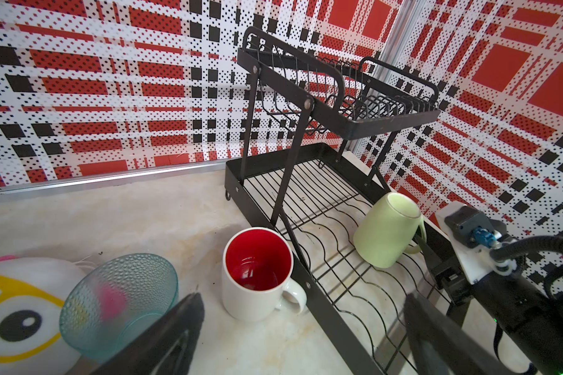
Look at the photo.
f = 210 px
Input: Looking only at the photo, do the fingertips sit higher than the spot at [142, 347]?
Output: Yes
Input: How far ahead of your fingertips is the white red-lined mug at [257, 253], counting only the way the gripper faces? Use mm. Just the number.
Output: 168
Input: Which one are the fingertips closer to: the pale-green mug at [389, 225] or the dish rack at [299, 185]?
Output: pale-green mug
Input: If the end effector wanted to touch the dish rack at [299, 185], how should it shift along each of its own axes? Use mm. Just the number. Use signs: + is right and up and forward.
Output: -5, -140, 389
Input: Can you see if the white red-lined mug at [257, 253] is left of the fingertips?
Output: Yes
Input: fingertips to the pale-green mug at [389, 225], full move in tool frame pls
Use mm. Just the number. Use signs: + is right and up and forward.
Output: 136, -112, 204
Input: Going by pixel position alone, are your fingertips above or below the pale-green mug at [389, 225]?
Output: Below
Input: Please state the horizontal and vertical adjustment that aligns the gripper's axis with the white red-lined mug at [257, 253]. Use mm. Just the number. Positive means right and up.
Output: -63, -131
